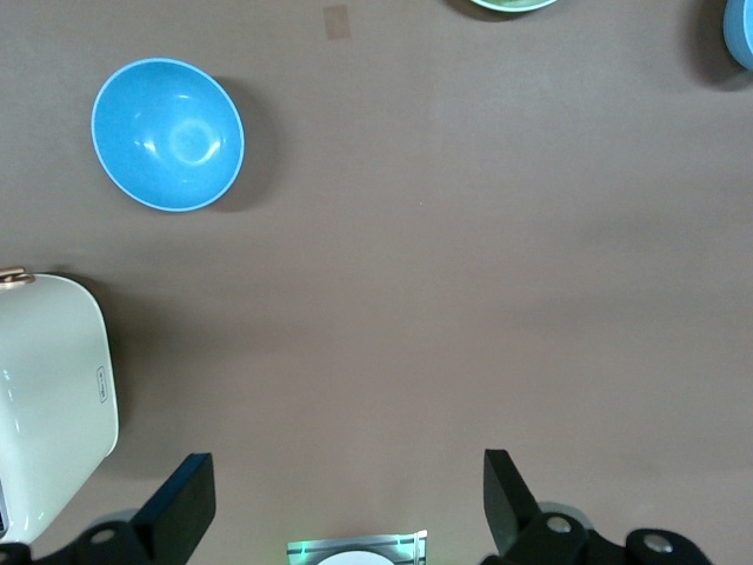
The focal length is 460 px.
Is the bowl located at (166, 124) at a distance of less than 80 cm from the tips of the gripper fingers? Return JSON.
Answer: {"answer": true}
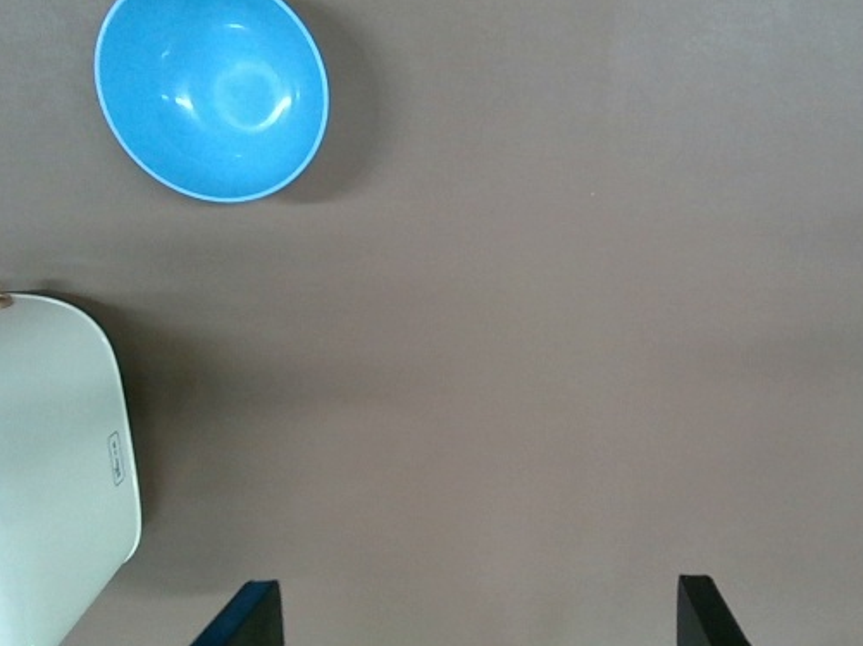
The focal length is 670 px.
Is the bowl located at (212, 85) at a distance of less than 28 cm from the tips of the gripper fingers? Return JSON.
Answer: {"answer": false}
